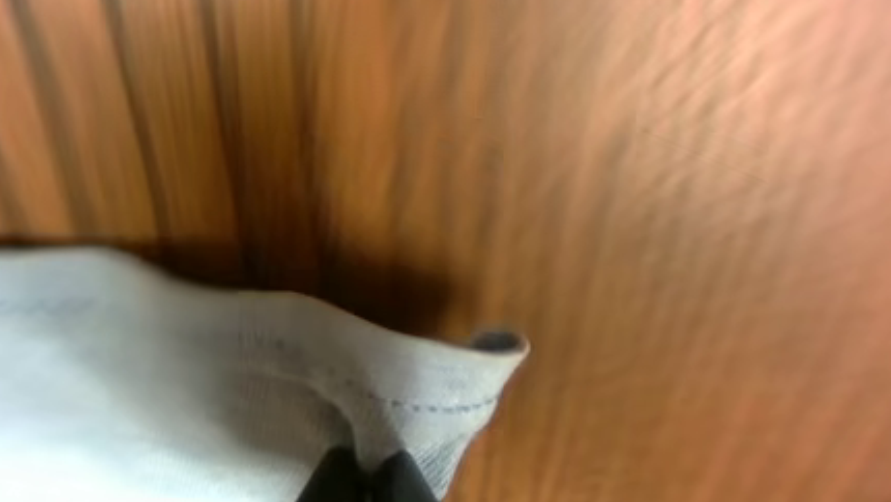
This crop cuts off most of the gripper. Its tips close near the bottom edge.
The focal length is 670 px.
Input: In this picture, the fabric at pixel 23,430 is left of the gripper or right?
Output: left
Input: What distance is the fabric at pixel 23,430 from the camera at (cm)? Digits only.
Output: 12.0
